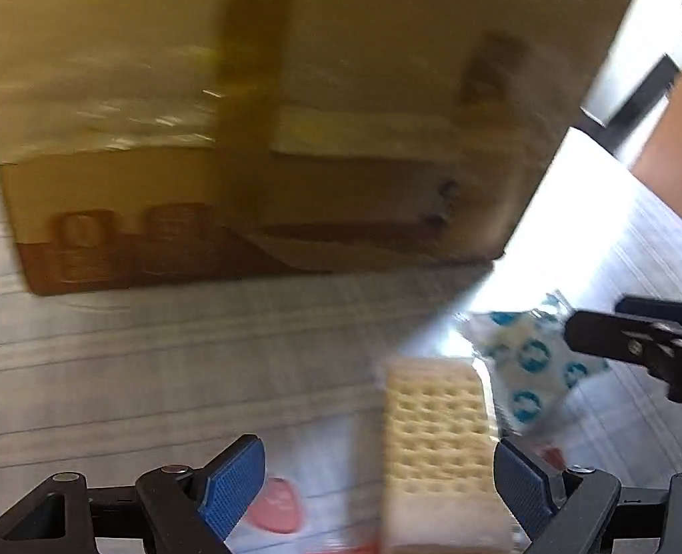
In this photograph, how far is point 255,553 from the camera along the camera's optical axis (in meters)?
0.164

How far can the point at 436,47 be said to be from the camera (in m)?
0.195

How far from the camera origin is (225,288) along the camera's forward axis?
257mm

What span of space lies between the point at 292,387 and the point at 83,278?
0.385ft

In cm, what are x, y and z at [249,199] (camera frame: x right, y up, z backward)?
(-4.2, 3.6, -22.3)

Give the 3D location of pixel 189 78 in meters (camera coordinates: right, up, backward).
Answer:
(-0.058, 0.077, -0.174)

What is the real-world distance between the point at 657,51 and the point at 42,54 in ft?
4.527

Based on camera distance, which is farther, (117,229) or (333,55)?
(117,229)

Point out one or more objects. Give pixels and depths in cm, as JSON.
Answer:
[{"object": "wafer", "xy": [440, 457], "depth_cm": 17.9}]

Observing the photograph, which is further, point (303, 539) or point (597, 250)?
point (597, 250)

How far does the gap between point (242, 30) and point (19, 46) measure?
85mm

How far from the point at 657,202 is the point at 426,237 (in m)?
0.394

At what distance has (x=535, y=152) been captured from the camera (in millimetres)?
258

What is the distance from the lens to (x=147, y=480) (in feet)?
0.299

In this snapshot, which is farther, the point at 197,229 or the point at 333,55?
the point at 197,229

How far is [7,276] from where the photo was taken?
23.1cm

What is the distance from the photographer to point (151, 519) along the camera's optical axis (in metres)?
0.077

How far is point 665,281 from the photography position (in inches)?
14.41
